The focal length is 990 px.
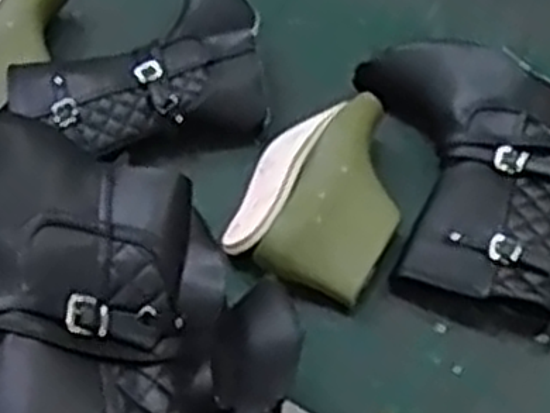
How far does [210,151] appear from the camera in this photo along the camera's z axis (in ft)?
2.828

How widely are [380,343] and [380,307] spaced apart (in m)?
0.030

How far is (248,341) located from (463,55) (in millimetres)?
380

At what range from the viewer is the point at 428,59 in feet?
2.838

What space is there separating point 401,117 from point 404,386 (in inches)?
9.75

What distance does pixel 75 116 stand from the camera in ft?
2.725

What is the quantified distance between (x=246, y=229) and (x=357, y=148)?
107 millimetres

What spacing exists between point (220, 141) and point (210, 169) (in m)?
0.026

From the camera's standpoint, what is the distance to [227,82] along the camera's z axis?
858 millimetres

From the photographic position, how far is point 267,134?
86.9 cm

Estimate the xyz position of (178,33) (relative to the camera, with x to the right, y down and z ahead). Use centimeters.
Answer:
(-8.8, -15.7, 89.5)

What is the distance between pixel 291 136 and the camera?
0.859 meters

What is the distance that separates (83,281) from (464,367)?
32.1 centimetres

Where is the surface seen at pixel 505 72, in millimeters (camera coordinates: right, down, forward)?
(186, -110, 839)

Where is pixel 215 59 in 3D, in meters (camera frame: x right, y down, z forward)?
(-0.053, -0.128, 0.869)

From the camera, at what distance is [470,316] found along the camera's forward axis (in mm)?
746

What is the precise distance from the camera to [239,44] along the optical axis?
0.884 m

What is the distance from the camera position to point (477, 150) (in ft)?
2.699
